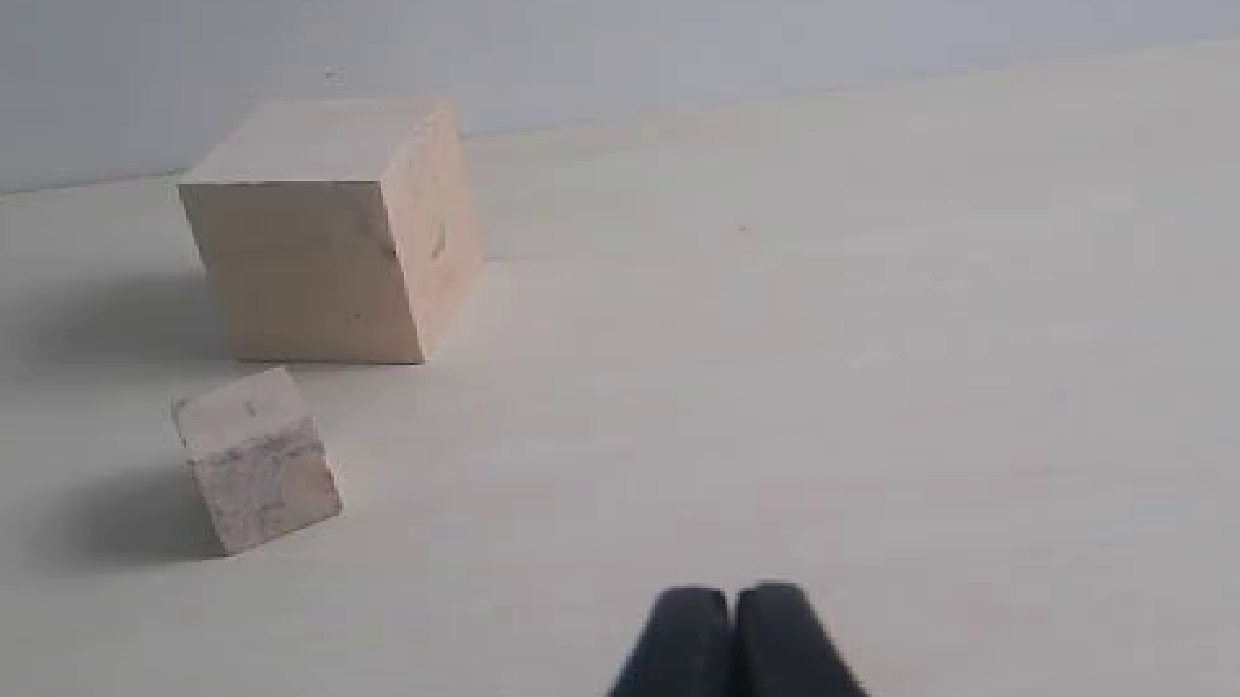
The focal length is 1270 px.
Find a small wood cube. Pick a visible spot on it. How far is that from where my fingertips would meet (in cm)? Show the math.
Where the fingertips would meet: pixel (732, 684), depth ≈ 12.0 cm
Small wood cube: pixel (332, 208), depth ≈ 44.9 cm
Ahead = object depth - fingertip depth = 44.9 - 12.0 = 32.9 cm
Right of the fingertips ≈ -13.6 cm
Down from the fingertips ≈ -7.5 cm
Distance = sqrt(ahead^2 + right^2 + down^2) = sqrt(32.9^2 + (-13.6)^2 + (-7.5)^2) = 36.4 cm
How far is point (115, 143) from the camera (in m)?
0.65
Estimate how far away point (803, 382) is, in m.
0.46
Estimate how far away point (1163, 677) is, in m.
0.34
